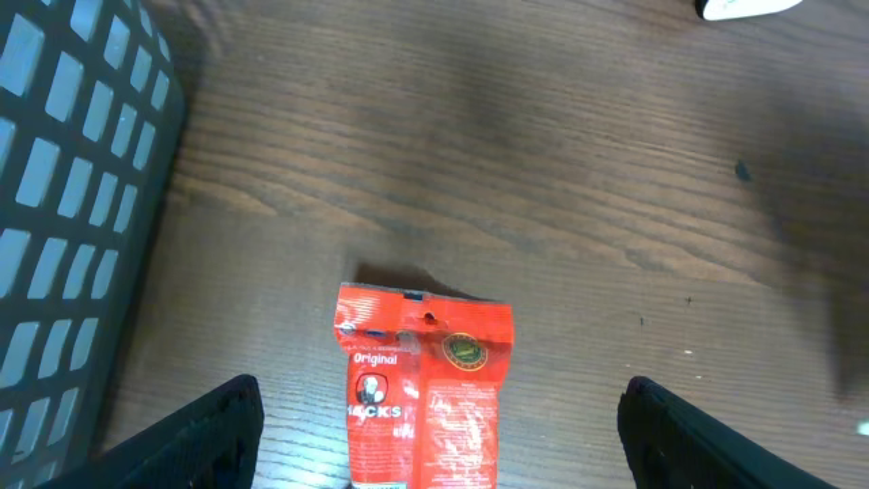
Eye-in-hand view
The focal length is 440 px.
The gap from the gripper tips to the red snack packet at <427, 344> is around 16.2 centimetres.
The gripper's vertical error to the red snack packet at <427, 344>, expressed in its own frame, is 9.2 centimetres down.
